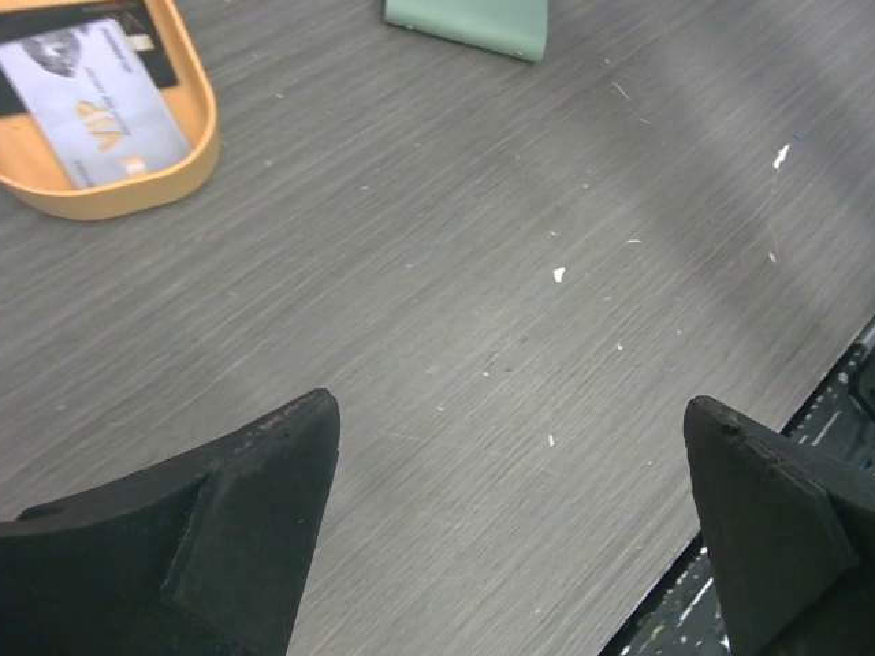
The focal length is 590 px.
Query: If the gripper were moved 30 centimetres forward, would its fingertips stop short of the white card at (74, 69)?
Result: No.
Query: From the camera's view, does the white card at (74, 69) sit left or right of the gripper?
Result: left
